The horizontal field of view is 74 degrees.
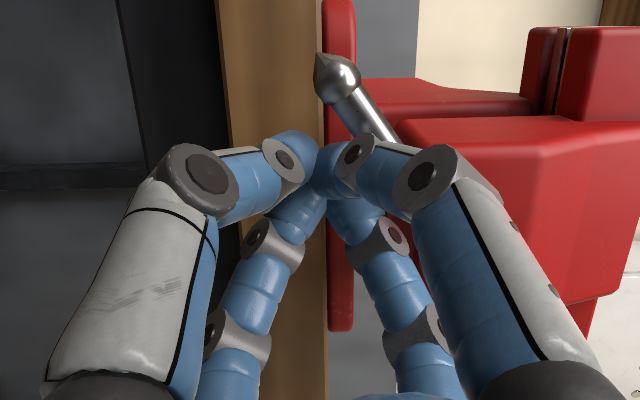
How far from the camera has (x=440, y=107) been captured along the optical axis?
19.8 centimetres

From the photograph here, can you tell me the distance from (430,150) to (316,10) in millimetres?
104

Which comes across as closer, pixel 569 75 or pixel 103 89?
pixel 569 75

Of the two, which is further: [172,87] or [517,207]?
[172,87]

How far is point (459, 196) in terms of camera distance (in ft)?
0.221

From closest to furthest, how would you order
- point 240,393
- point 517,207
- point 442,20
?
point 240,393 → point 517,207 → point 442,20

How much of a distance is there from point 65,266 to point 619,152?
1142 millimetres

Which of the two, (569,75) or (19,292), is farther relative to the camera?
(19,292)

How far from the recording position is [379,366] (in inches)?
45.44

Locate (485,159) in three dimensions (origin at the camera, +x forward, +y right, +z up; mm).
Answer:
(137, 53, 13)

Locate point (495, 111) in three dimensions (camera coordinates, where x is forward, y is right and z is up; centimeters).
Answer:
(19.8, 8.2, 4.1)

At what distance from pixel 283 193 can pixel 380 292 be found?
38 millimetres

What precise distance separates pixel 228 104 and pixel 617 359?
1132mm

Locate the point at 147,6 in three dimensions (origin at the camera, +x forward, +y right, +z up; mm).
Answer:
(185, -75, 84)

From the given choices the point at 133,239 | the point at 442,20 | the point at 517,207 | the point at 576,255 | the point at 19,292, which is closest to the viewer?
the point at 133,239

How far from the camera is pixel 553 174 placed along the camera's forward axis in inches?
5.61

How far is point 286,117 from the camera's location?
17.5 centimetres

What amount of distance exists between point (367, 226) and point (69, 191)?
3.310 feet

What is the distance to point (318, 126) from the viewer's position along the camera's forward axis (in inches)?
6.94

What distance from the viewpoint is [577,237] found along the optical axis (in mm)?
163

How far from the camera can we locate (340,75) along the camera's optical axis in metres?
0.103

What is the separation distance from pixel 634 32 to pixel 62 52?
0.954 metres

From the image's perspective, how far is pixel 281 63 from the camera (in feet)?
0.546
